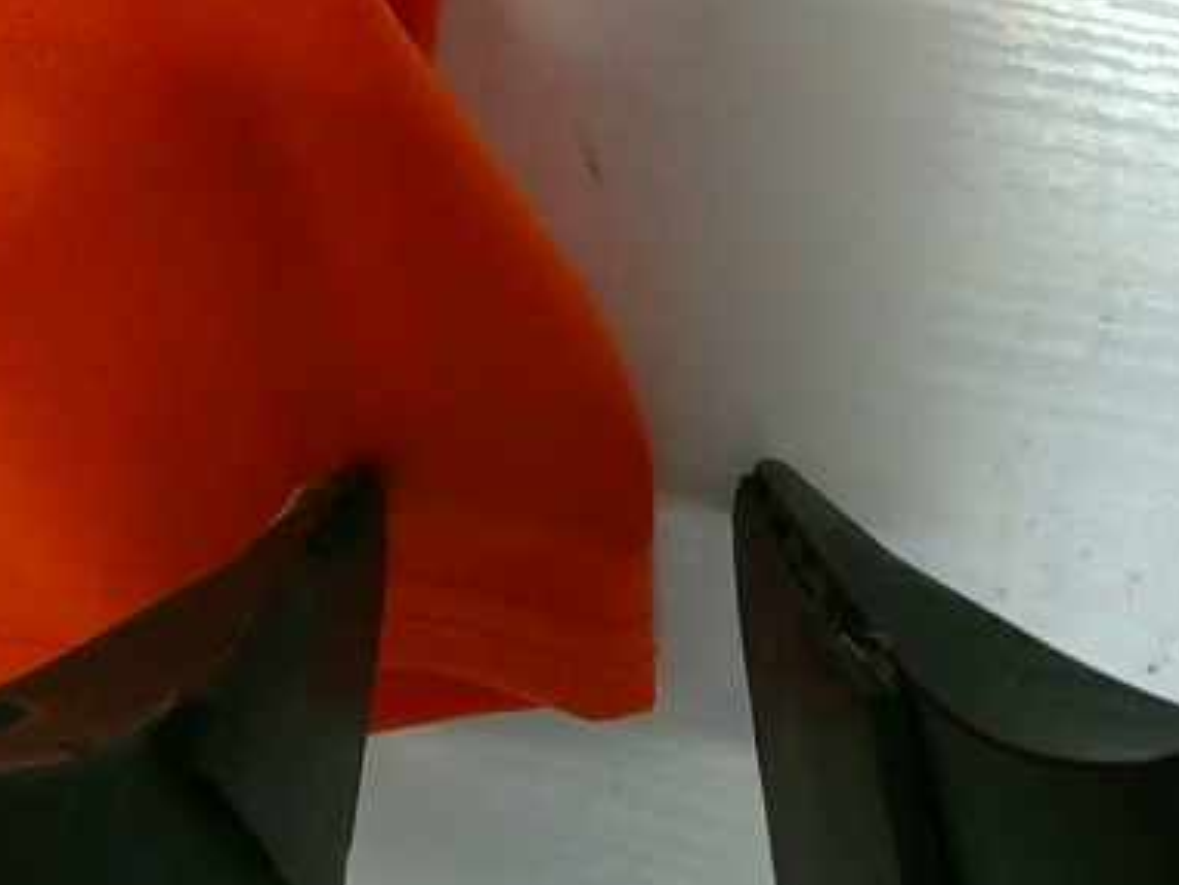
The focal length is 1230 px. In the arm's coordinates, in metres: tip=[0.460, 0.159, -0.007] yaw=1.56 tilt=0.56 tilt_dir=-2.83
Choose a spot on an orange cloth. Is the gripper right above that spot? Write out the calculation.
Orange cloth: at (35, 205)
Where the gripper would land: (543, 501)
Error right in the picture: about -0.048 m
Error up in the picture: about 0.040 m
Picture right, in the arm's axes = (cos(yaw), sin(yaw)) = (cos(1.56), sin(1.56)) = (0.011, 1.000)
Picture up, in the arm's axes = (-sin(yaw), cos(yaw)) = (-1.000, 0.011)
Move = error right * picture right + error up * picture up = -0.048 * (0.011, 1.000) + 0.040 * (-1.000, 0.011) = (-0.041, -0.048) m
Target = tip + move = (0.460, 0.159) + (-0.041, -0.048) = (0.419, 0.111) m
Length of the move = sqrt((-0.041)^2 + (-0.048)^2) = 0.063 m
Lined up (within 0.02 m)? 0.063 >= 0.02, so no
